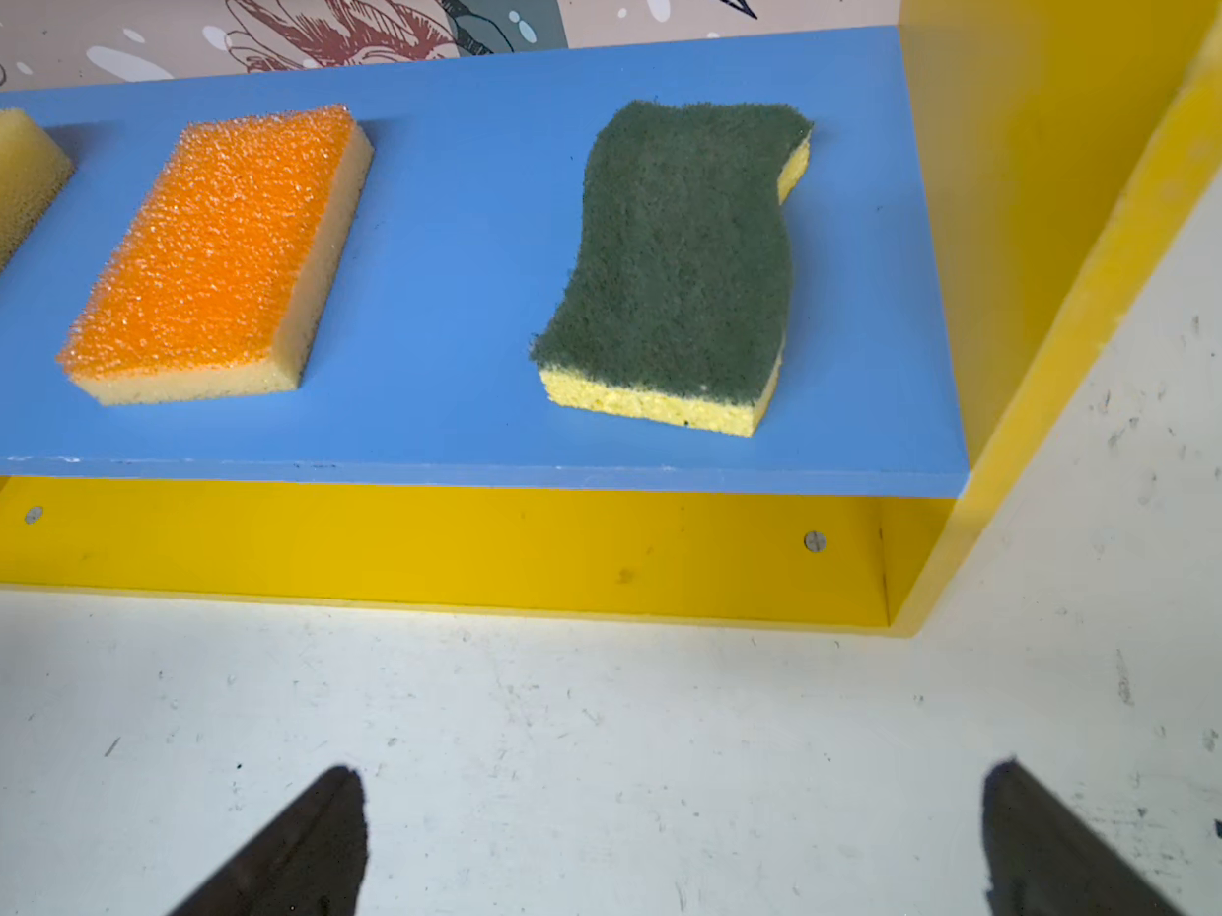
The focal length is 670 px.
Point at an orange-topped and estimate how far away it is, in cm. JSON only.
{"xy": [200, 313], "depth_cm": 21.3}
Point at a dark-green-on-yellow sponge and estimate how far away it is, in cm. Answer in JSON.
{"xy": [661, 341], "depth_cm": 18.4}
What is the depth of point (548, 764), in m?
0.29
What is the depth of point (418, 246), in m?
0.25
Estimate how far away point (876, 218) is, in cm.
22.8
